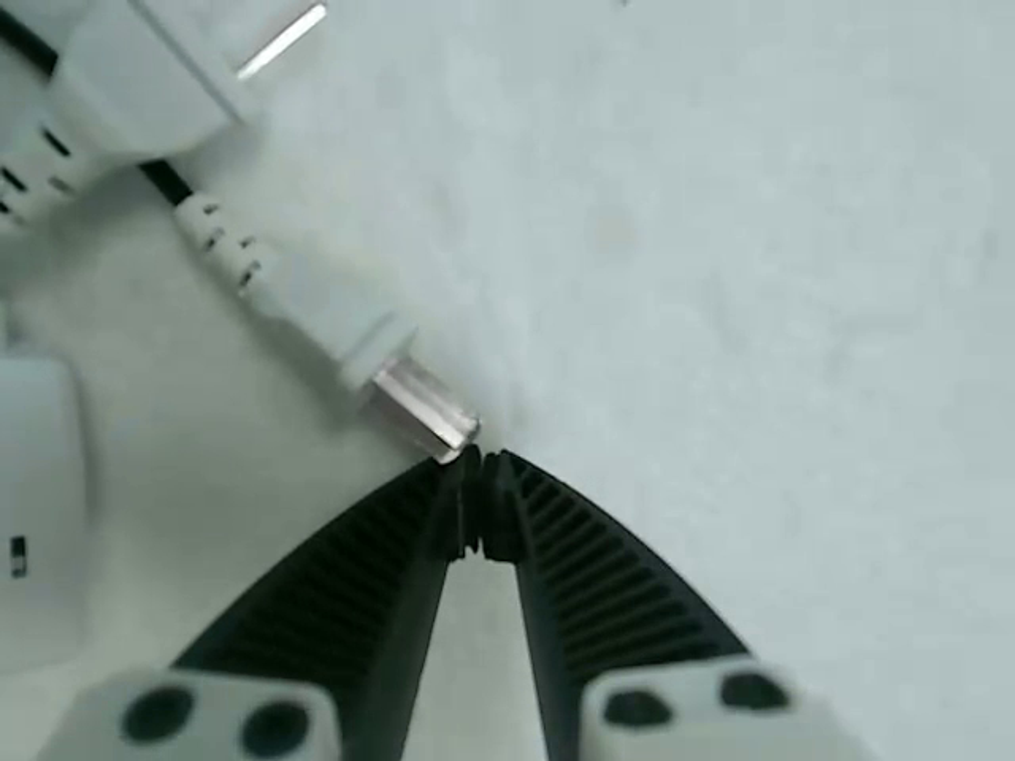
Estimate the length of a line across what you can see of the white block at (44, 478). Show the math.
Real span ≈ 5.0 cm
Endpoints: (44, 357), (44, 665)
Apparent span = 665 − 357 = 308 px
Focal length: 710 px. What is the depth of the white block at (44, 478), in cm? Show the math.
Distance = focal length × real span ÷ apparent span = 710 × 5.0 ÷ 308 = 11.5 cm
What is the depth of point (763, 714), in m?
0.072
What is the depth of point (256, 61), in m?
0.108
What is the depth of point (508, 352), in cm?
12.3
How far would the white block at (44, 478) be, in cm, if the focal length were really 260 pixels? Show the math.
Distance = focal length × real span ÷ apparent span = 260 × 5.0 ÷ 308 = 4.2 cm
